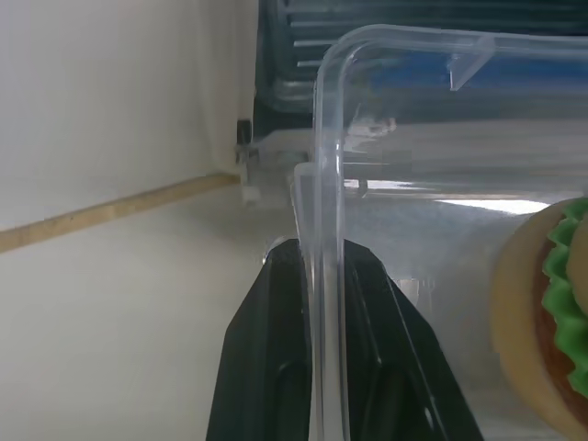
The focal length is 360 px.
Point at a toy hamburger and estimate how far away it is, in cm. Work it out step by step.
Position in the image: (539, 287)
Edge pixels: (539, 212), (539, 414)
Size in the image = 414 - 212 = 202 px
Actual size: about 7.1 cm
Distance from the camera = focal length * actual size / size in the image = 360 * 7.1 / 202 = 12.7 cm
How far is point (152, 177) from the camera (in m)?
0.18
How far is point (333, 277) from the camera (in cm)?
8.2
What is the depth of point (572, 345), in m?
0.10
